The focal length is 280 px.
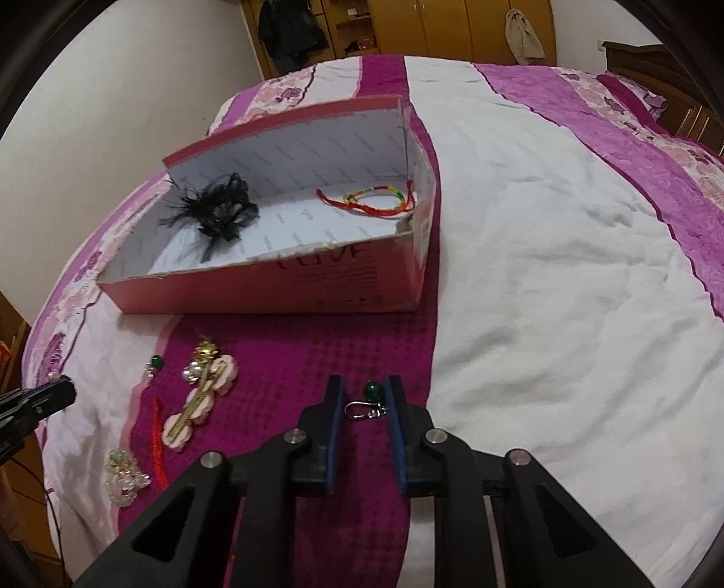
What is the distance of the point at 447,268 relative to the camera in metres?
0.16

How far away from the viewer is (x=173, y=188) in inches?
9.54

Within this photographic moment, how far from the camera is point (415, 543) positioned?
77mm

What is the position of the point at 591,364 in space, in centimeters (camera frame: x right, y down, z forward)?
(11.3, 2.5, 10.1)

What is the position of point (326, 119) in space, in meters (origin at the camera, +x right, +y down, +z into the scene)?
(-0.030, -0.166, 0.193)

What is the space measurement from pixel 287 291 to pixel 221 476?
9.6 cm

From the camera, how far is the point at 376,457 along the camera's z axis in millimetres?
101

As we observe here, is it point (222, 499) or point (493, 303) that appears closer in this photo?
point (222, 499)

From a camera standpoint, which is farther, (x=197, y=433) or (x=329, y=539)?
(x=197, y=433)

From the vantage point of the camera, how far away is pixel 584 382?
0.10m

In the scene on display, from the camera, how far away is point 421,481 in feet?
0.20

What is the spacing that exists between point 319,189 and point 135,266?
0.677 ft

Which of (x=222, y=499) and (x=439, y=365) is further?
(x=439, y=365)

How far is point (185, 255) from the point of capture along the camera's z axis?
226 mm

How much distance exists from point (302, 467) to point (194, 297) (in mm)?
131

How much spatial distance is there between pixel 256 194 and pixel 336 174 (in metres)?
0.09

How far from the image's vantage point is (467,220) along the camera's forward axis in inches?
7.05

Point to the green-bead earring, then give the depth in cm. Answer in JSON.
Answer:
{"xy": [368, 400], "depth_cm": 11.5}
